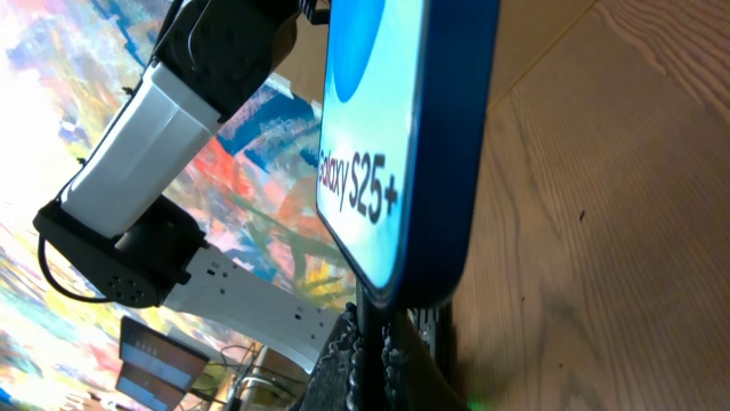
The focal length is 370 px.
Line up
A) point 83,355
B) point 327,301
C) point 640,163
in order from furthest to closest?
point 83,355, point 327,301, point 640,163

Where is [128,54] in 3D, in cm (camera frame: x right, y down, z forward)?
(-56.1, -35.9, 88.1)

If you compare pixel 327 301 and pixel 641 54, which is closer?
pixel 641 54

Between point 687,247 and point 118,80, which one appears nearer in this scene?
point 687,247

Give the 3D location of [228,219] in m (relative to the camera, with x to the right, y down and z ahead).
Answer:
(-0.428, 0.051, 1.190)

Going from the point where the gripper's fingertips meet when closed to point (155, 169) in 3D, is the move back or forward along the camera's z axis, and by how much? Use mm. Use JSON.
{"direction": "forward", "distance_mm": 177}

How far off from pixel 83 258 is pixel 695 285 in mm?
505

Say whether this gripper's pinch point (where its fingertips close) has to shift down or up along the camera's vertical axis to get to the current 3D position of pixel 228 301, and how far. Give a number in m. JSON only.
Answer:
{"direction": "down", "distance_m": 0.067}

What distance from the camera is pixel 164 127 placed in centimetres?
24.7

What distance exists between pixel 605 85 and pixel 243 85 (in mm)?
508

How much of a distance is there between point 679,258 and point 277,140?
850mm

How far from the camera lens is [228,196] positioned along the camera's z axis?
1127mm

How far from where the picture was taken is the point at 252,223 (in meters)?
1.182

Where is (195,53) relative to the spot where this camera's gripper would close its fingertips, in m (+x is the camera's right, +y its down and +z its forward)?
(-0.094, -0.121, 0.115)

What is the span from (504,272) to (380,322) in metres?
0.467

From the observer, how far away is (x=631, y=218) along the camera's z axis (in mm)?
372

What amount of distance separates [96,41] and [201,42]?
0.913 m

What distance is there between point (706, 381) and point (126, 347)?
2.154 m

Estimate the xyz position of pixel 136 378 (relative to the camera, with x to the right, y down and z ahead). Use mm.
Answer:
(-1216, 941, 1977)

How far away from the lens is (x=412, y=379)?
6.3 centimetres

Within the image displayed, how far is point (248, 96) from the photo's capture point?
9.11 inches

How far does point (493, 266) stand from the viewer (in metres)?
0.529

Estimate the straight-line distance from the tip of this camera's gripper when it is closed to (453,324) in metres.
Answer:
0.490

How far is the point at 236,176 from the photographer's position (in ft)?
3.524

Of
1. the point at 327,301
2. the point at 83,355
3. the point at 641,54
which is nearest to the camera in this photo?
the point at 641,54

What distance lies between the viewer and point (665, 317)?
300mm

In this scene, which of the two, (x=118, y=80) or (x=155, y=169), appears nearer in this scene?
(x=155, y=169)
